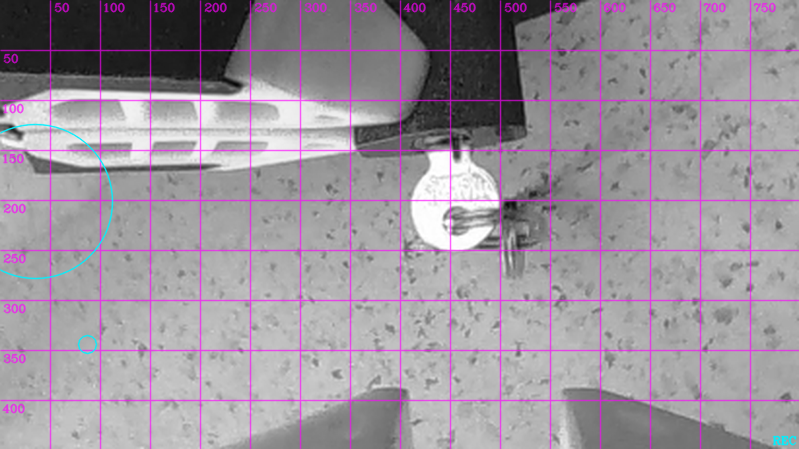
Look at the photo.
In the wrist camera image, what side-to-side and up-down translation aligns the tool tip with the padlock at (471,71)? Left 0.2 centimeters and up 2.3 centimeters.
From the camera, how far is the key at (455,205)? About 14.0 centimeters.
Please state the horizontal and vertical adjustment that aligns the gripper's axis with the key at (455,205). Left 0.5 centimeters and up 0.0 centimeters.
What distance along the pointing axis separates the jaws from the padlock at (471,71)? About 6.2 centimeters.
